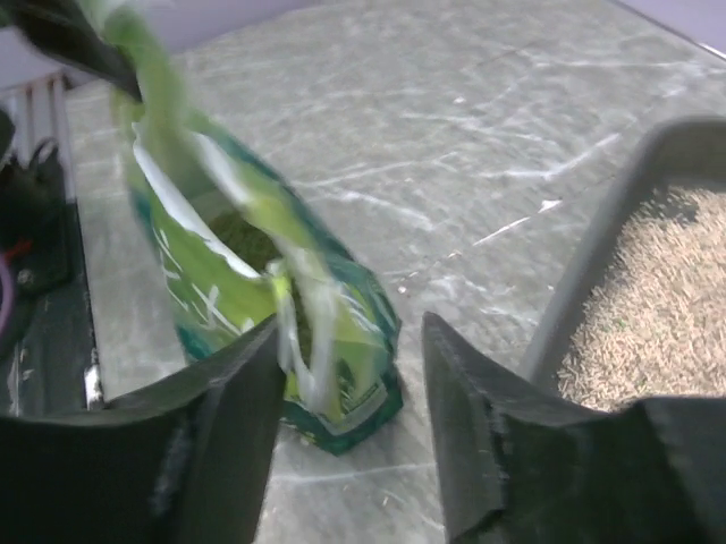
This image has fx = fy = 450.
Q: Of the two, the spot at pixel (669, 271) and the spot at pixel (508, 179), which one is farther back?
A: the spot at pixel (508, 179)
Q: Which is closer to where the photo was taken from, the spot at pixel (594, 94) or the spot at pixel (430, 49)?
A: the spot at pixel (594, 94)
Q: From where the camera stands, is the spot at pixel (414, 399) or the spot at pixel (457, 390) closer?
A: the spot at pixel (457, 390)
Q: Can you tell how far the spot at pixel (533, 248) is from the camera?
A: 0.388 meters
